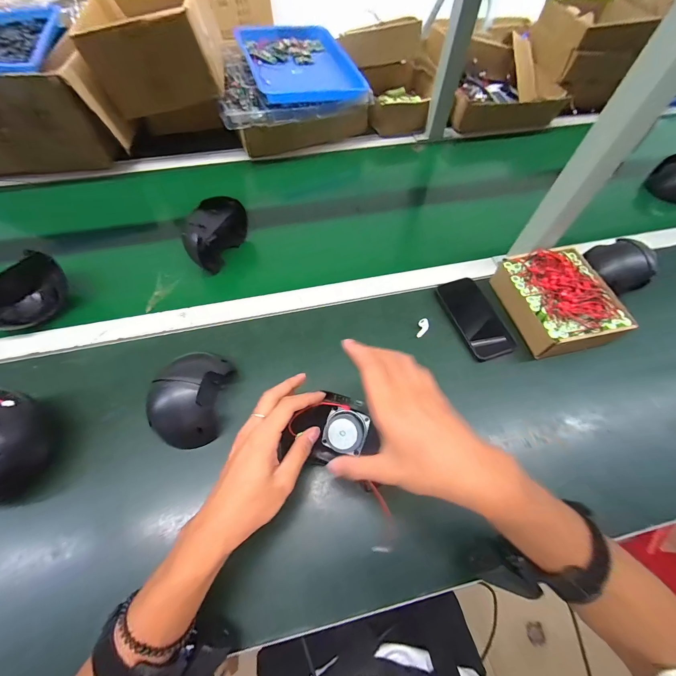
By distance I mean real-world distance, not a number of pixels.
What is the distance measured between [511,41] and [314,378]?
1076 mm

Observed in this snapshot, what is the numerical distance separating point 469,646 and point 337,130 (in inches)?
41.22

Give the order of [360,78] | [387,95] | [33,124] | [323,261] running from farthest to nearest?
[323,261]
[387,95]
[360,78]
[33,124]

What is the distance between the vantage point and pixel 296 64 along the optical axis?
29.95 inches

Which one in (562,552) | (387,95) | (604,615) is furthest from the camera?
(387,95)

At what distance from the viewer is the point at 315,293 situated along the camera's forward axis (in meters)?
0.54

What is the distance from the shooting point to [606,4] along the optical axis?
853 mm

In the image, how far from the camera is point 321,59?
0.77m

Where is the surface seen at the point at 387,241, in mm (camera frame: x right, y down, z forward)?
(167, -321, 1022)

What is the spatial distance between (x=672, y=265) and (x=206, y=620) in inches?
40.23

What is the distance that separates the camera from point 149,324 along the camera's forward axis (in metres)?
0.49

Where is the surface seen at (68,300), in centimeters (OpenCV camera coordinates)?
(-43.4, -6.1, 49.3)

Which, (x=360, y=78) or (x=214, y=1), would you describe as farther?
(x=214, y=1)

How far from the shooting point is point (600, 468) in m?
0.42

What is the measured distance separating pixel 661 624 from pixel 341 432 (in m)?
0.31

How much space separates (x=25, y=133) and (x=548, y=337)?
1.01 m

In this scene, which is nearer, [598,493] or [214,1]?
[598,493]

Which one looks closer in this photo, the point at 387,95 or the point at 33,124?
the point at 33,124

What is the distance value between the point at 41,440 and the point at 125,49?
71.7 centimetres

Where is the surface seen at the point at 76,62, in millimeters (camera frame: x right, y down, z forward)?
(-487, -513, 571)

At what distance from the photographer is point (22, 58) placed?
58.7 cm

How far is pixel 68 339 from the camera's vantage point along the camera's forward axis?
1.579 feet

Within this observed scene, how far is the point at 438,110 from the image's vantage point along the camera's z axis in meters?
0.73
